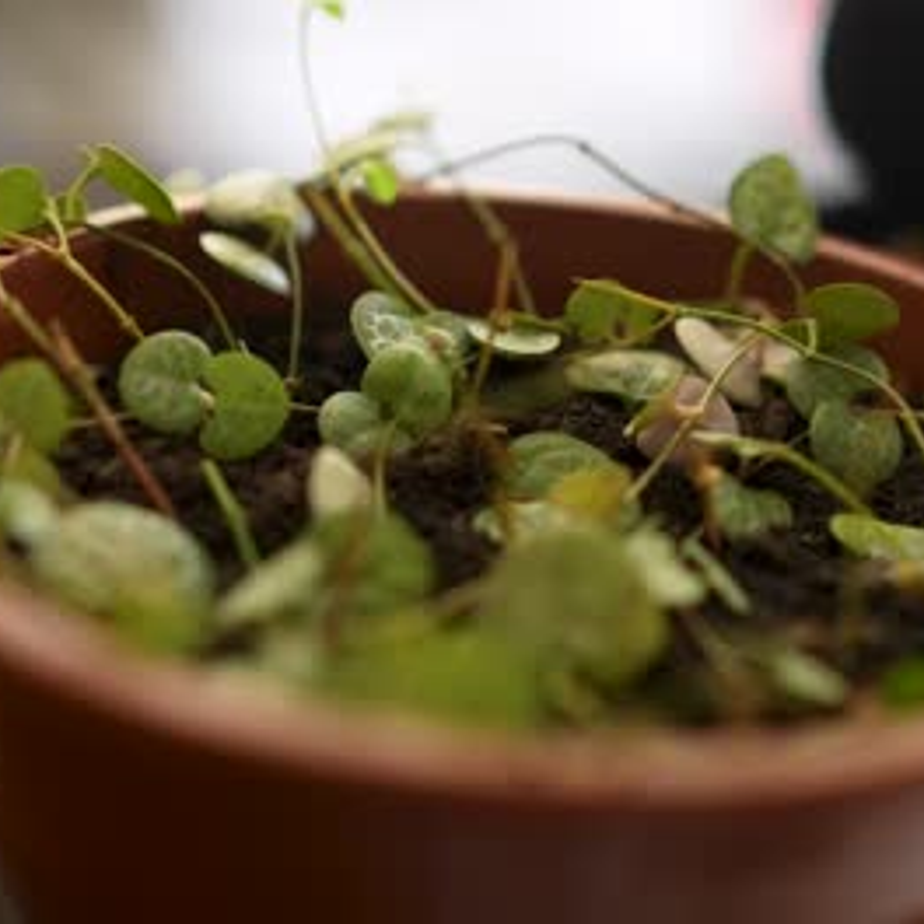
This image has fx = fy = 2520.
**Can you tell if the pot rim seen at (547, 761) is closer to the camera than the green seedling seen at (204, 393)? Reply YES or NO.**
YES.

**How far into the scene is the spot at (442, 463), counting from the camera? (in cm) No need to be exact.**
Looks like 25 cm.

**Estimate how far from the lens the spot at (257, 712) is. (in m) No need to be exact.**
The camera is 0.19 m from the spot at (257, 712).

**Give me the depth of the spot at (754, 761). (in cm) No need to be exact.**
19 cm.

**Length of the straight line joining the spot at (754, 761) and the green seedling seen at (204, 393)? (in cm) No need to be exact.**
Just about 9 cm.

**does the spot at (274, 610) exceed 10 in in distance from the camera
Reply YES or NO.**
NO.

